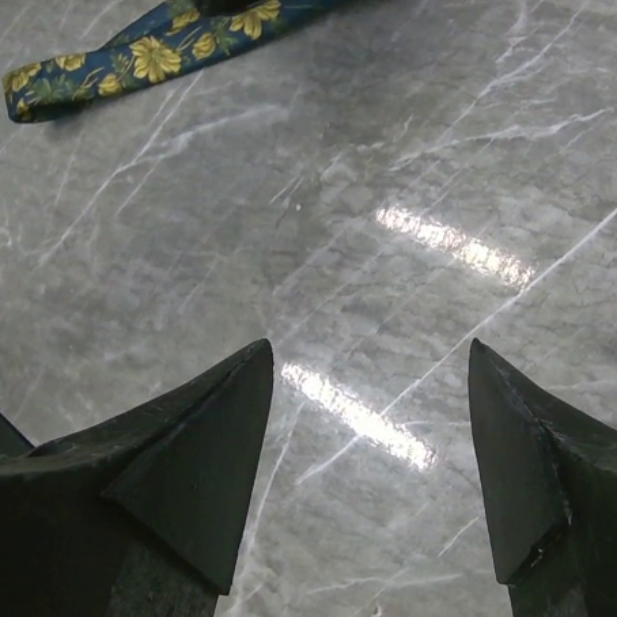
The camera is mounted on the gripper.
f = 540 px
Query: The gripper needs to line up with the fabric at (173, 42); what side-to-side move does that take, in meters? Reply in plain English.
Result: In the left-right direction, the fabric at (173, 42) is displaced from the claw by 0.16 meters to the left.
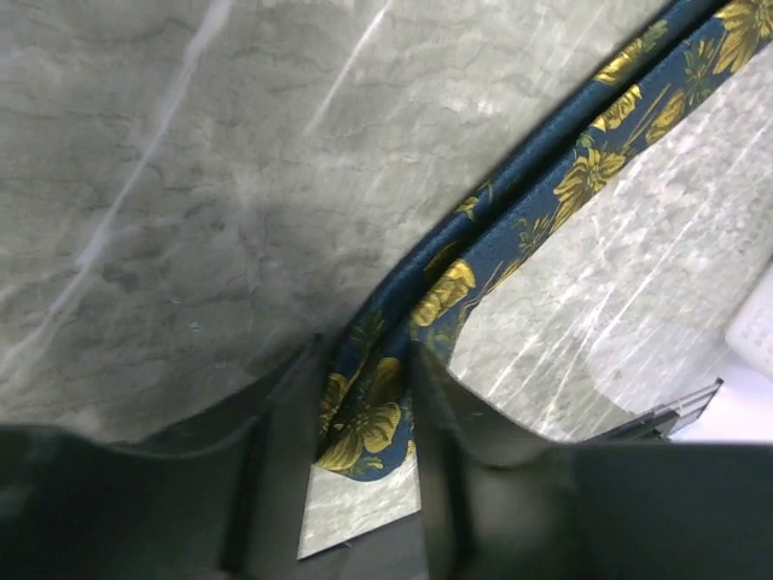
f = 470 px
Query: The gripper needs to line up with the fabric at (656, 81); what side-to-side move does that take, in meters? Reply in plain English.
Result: In the left-right direction, the fabric at (656, 81) is displaced from the claw by 0.10 meters to the right.
